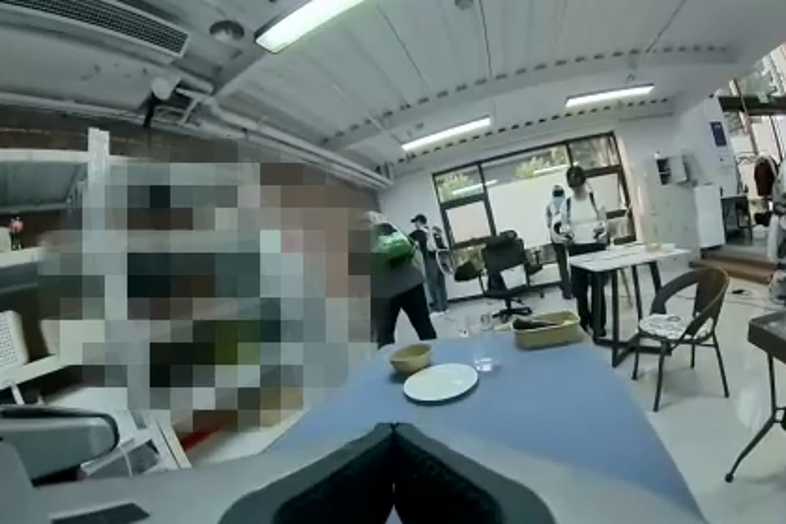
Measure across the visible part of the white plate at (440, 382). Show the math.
True size ≈ 15.7 cm
Edge pixels: (405, 390), (478, 375)
Size in the image = √((478 - 405)² + (390 - 375)²) = 75 px
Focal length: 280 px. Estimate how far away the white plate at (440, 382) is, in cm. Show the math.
Depth = focal length · true size / size in the image = 280 · 15.7 / 75 = 58.6 cm
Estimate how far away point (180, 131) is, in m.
1.822
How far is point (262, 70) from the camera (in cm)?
194.9
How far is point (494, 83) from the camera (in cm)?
279.4
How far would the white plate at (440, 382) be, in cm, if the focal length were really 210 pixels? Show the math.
Depth = focal length · true size / size in the image = 210 · 15.7 / 75 = 44.0 cm
